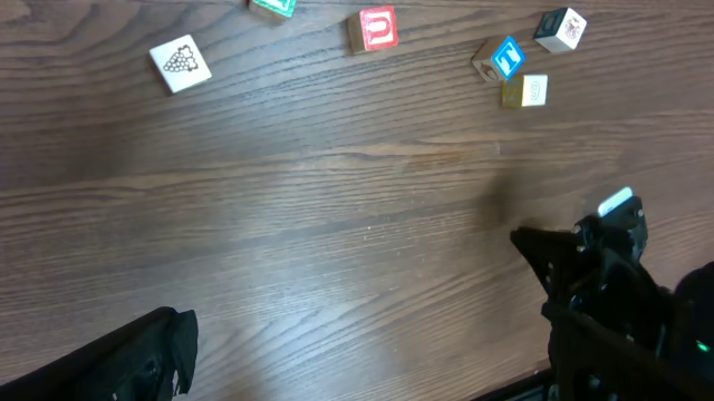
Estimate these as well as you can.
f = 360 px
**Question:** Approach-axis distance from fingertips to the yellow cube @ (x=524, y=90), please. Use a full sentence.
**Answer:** The gripper's remaining advance to be level with the yellow cube @ (x=524, y=90) is 30.0 cm.

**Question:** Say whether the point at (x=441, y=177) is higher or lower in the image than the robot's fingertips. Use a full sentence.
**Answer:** The point at (x=441, y=177) is higher in the image.

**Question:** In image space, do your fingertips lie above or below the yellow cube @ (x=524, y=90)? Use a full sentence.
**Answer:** In the image, the fingertips are below the yellow cube @ (x=524, y=90).

